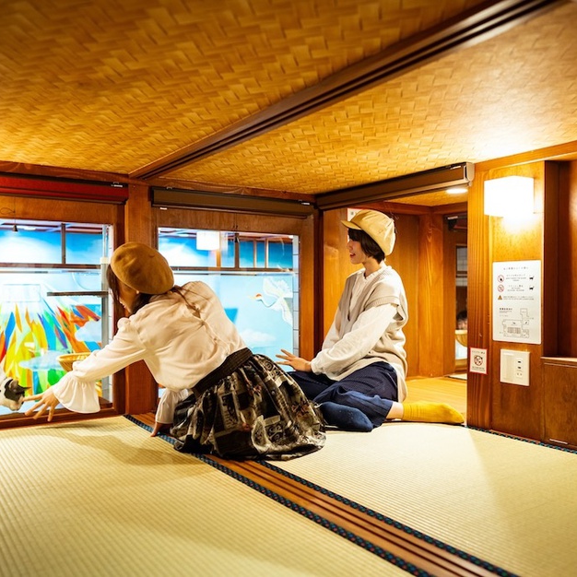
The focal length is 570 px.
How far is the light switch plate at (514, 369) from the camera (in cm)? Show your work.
Edge pixels: (515, 350), (515, 385)
True size ≈ 20.8 cm
Apparent size = 385 − 350 = 35 px
Distance = focal length × true size ÷ apparent size = 570 × 20.8 ÷ 35 = 338.7 cm
